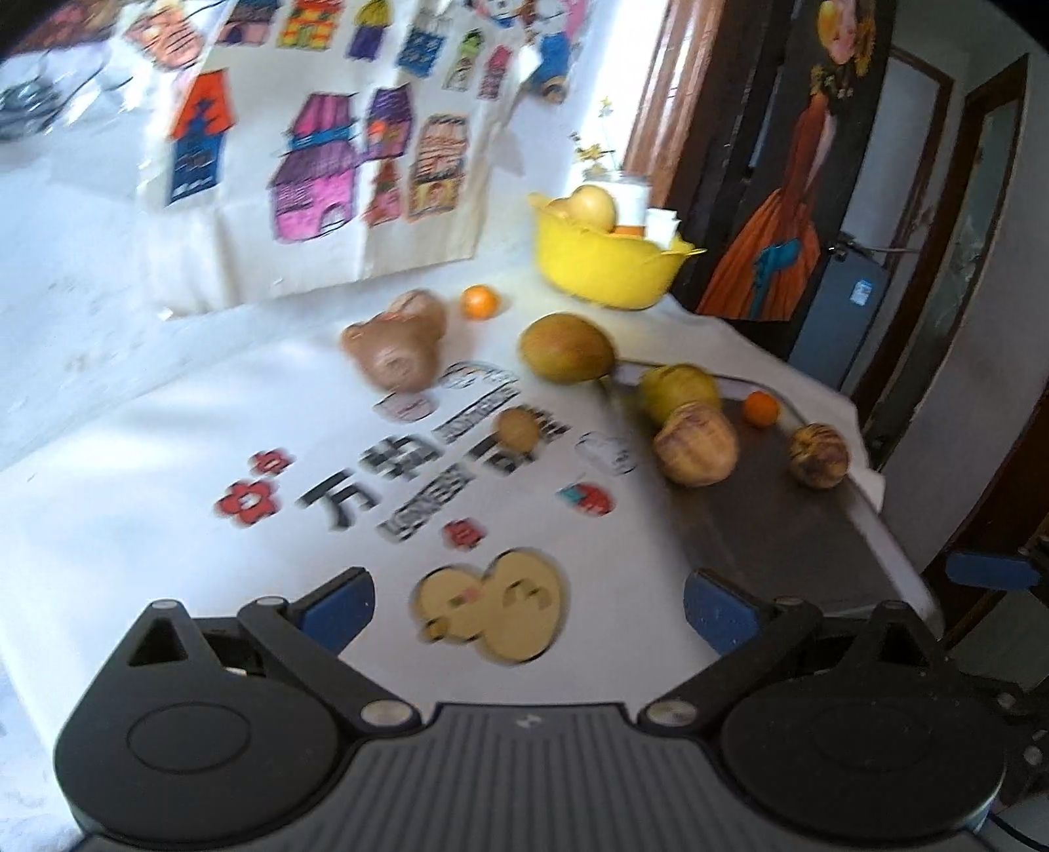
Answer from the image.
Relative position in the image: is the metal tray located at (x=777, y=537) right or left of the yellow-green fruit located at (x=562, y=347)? right
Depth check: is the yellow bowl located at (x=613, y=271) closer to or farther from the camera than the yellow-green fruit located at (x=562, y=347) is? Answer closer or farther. farther
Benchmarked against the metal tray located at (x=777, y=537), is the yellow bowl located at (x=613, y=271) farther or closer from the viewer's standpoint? farther
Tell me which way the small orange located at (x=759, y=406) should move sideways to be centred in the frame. left
